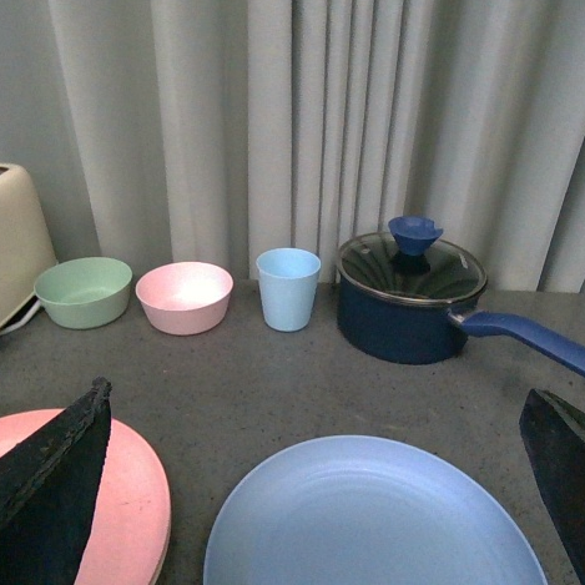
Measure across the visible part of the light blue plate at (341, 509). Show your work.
Real span ≈ 20.6 cm
Edges: (221, 510), (504, 510)
Apparent span = 504 − 221 = 283 px
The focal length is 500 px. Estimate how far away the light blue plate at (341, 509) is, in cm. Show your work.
Depth = focal length × real span / apparent span = 500 × 20.6 / 283 = 36.4 cm
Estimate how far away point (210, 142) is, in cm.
61.1
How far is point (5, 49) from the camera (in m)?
0.588
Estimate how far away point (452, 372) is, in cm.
53.4
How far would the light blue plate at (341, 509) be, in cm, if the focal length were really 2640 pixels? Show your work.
Depth = focal length × real span / apparent span = 2640 × 20.6 / 283 = 192.2 cm
